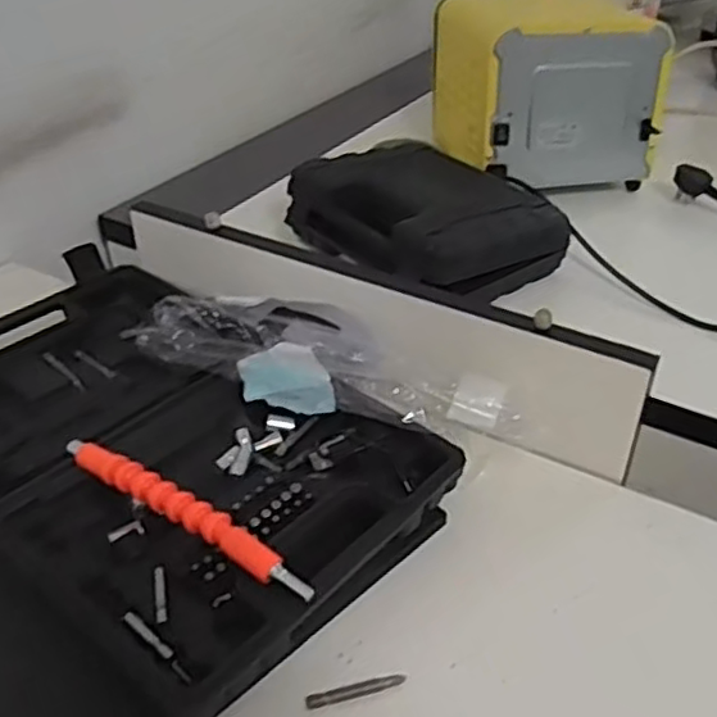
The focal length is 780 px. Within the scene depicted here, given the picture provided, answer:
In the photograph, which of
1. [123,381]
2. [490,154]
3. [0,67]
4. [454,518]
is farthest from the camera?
[490,154]

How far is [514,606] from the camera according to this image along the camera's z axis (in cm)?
42.3

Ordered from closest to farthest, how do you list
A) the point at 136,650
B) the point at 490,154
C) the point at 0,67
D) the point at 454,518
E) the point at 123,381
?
the point at 136,650 < the point at 454,518 < the point at 123,381 < the point at 0,67 < the point at 490,154

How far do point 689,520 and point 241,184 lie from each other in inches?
23.44

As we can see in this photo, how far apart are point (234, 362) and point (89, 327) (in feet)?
0.431

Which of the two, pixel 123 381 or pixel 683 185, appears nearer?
pixel 123 381

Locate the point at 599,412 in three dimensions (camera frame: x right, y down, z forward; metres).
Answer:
(0.158, 0.035, 0.494)

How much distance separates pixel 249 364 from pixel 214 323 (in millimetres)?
35

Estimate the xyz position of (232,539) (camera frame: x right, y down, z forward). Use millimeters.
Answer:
(-61, 90, 396)

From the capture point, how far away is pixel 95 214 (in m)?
0.751

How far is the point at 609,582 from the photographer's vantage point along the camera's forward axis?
429mm

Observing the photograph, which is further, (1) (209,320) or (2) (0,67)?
(2) (0,67)

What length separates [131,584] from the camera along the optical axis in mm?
401

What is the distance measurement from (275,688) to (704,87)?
3.475ft

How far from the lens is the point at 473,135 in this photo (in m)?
0.755

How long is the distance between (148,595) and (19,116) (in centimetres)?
47.1

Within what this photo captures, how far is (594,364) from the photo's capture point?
1.619 feet

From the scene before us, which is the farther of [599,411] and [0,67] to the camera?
[0,67]

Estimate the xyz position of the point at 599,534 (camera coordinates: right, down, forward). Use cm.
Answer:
(14.6, 10.6, 45.8)

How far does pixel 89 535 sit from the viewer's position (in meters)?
0.426

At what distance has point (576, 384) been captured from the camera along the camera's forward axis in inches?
19.53

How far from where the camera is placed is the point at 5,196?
0.694m

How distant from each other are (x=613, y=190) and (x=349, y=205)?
330mm
